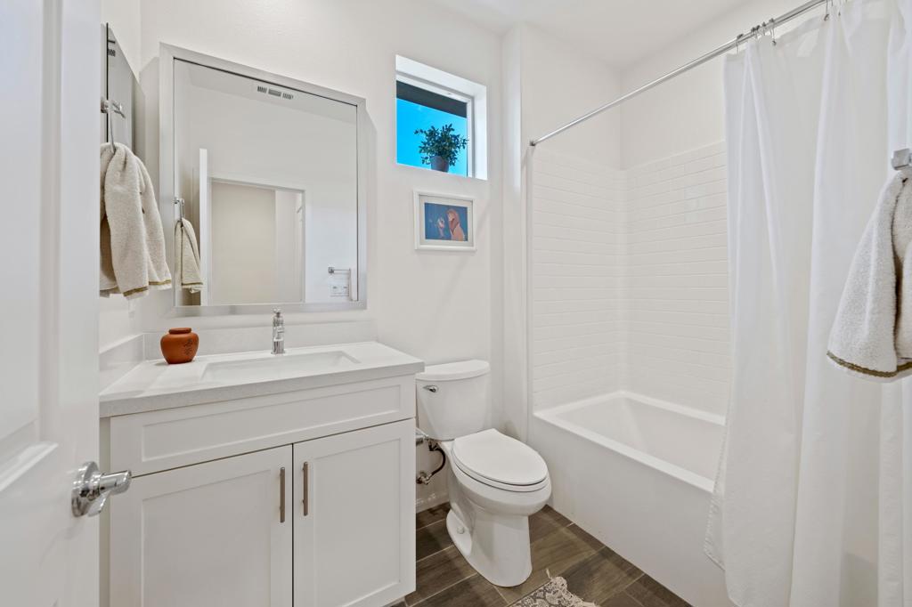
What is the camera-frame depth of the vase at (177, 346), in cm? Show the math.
Edges: (160, 344), (199, 344)
Actual span across the line of sight ~ 14.3 cm
Apparent span = 199 - 160 = 39 px
Focal length ~ 350 px
Depth = focal length * actual span / apparent span = 350 * 14.3 / 39 = 128.3 cm
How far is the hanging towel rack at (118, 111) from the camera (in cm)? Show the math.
Edges: (103, 98), (112, 149)
Actual span across the line of sight ~ 12.2 cm
Apparent span = sqrt((112 - 103)**2 + (149 - 98)**2) = 52 px
Depth = focal length * actual span / apparent span = 350 * 12.2 / 52 = 82.1 cm
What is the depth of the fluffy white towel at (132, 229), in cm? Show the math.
Edges: (129, 147), (129, 297)
Actual span across the line of sight ~ 35.2 cm
Apparent span = 297 - 147 = 150 px
Depth = focal length * actual span / apparent span = 350 * 35.2 / 150 = 82.1 cm
